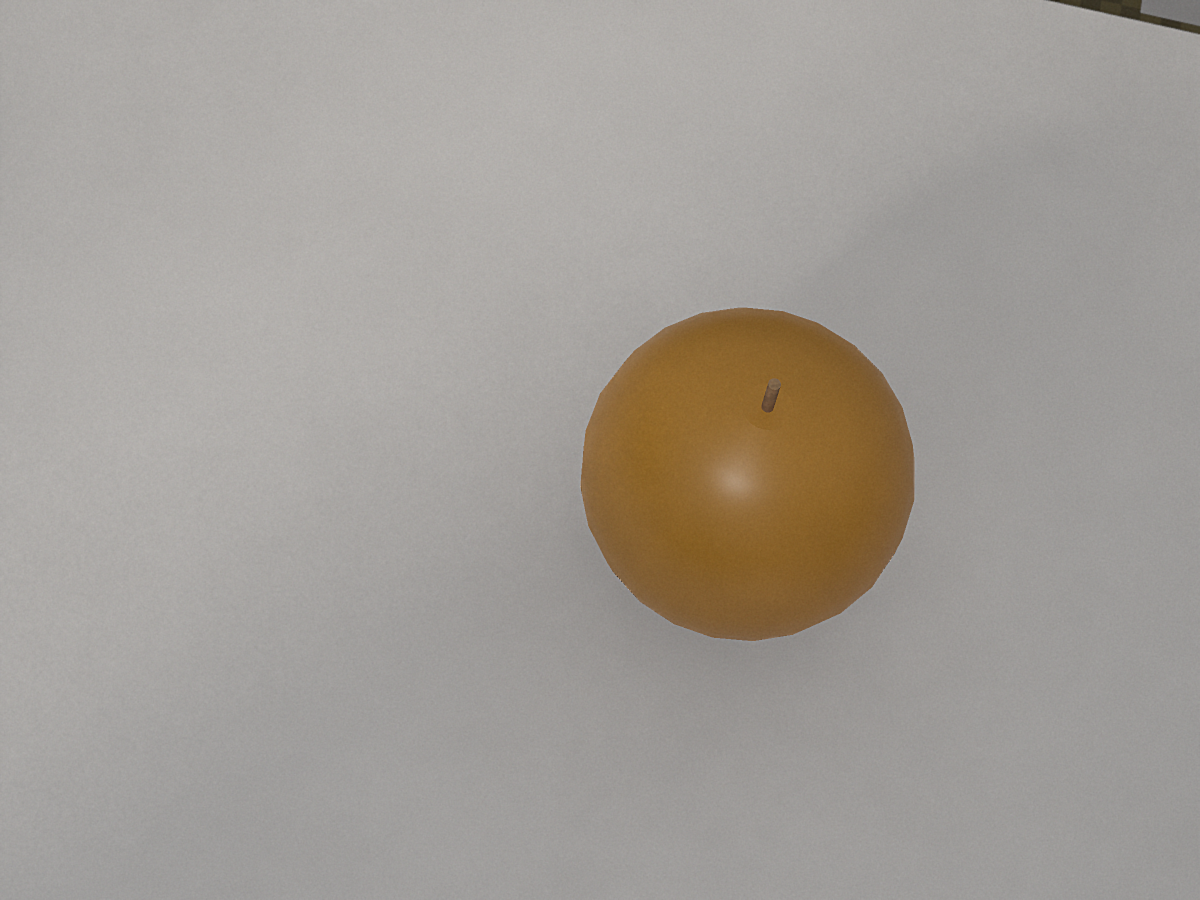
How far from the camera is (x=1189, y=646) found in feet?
1.495

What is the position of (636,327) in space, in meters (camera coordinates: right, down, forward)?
(0.009, -0.029, 0.481)

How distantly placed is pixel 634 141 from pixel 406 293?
71 millimetres

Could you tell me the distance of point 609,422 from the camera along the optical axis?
0.415m

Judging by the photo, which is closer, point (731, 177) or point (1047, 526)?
point (1047, 526)

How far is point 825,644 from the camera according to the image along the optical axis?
451 millimetres

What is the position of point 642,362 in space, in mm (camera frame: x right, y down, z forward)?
(9, -18, 417)

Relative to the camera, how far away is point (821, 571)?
1.328 ft

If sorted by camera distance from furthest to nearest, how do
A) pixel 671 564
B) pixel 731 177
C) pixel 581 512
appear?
pixel 731 177 → pixel 581 512 → pixel 671 564

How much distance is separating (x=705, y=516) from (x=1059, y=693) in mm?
104

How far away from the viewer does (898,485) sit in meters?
0.412

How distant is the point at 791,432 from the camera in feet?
1.312

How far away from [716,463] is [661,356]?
0.096 feet

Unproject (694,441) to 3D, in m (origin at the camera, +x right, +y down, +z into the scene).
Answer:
(0.019, -0.002, 0.400)

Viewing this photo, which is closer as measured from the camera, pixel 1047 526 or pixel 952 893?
pixel 952 893

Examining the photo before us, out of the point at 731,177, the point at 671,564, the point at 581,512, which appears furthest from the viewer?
the point at 731,177

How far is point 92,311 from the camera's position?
0.475 meters

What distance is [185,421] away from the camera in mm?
464

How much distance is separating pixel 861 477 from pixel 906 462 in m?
0.017

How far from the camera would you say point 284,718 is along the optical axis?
0.436 meters

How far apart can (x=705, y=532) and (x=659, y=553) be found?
0.47 inches

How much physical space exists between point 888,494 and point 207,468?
0.156m

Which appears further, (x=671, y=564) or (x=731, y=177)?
(x=731, y=177)
